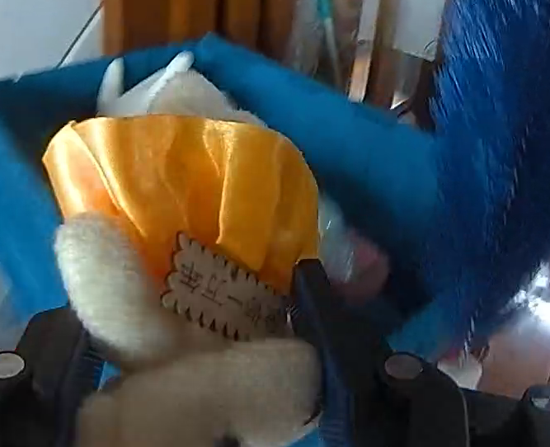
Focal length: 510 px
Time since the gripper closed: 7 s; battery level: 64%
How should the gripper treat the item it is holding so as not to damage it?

It should grip the soft body gently and avoid pulling on the shiny fabric or the small label.

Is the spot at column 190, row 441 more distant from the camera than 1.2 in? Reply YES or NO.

YES

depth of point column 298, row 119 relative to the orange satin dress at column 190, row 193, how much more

22.2 in

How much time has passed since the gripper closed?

7 seconds

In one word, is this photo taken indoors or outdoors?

Indoors

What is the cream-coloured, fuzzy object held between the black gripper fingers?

It is a plush toy.

